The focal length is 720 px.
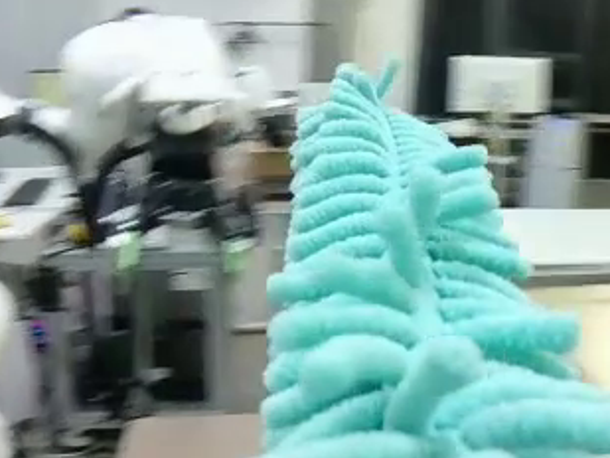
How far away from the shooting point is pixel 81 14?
224.72 inches

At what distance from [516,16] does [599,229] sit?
16.505 ft

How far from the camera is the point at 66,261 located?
85.07 inches

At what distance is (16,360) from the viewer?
2328 mm

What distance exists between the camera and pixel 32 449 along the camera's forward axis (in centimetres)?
231.5

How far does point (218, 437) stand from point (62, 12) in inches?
215.62

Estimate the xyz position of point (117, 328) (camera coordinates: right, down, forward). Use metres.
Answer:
(-0.665, 0.348, 2.436)

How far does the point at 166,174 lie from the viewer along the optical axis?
2.164 ft

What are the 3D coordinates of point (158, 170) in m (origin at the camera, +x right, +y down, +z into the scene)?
(-0.138, -0.054, 0.658)

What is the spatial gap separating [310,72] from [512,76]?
1854 millimetres

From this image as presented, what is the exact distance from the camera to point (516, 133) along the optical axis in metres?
5.837

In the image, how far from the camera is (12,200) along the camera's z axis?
2557 mm

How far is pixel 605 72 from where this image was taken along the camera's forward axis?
656.0 cm

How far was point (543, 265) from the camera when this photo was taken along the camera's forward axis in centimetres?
171.7

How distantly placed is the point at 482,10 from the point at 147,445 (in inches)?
247.79

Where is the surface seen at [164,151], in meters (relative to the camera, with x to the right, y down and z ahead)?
(-0.131, -0.072, 0.652)
